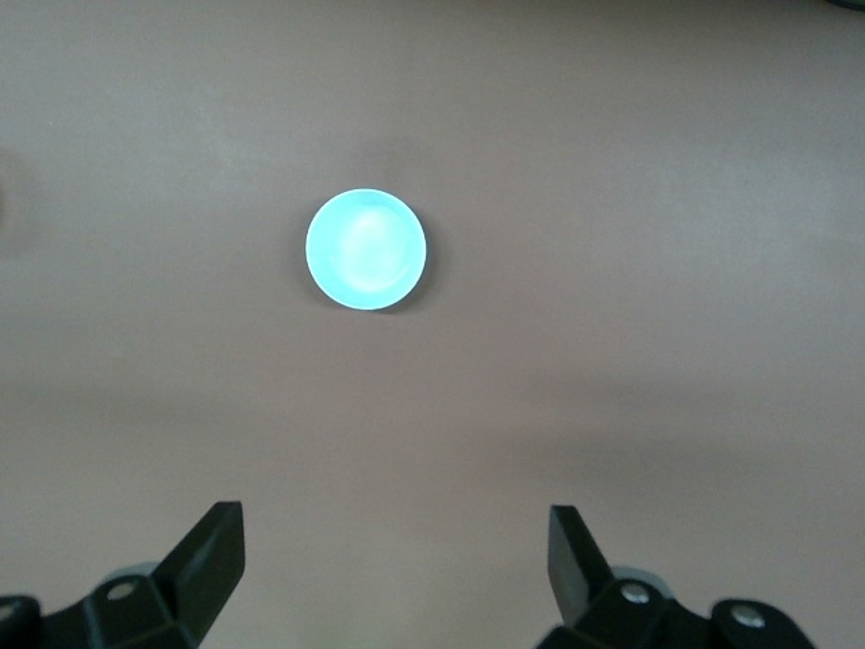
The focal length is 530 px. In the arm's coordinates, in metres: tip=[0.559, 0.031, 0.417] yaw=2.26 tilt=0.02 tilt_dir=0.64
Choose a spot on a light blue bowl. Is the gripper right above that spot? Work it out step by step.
Light blue bowl: at (365, 237)
Going straight down, the gripper lands at: (422, 329)
Offset right in the picture ≈ -0.059 m
Offset up in the picture ≈ 0.101 m
Picture right, in the arm's axes = (cos(yaw), sin(yaw)) = (cos(2.26), sin(2.26)) = (-0.636, 0.772)
Picture up, in the arm's axes = (-sin(yaw), cos(yaw)) = (-0.772, -0.636)
Move = offset right * picture right + offset up * picture up = -0.059 * (-0.636, 0.772) + 0.101 * (-0.772, -0.636) = (-0.040, -0.110) m
New position = tip + move = (0.559, 0.031) + (-0.040, -0.110) = (0.519, -0.079) m
Distance to move = sqrt((-0.040)^2 + (-0.110)^2) = 0.117 m
Lined up (within 0.02 m)? 0.117 >= 0.02, so no
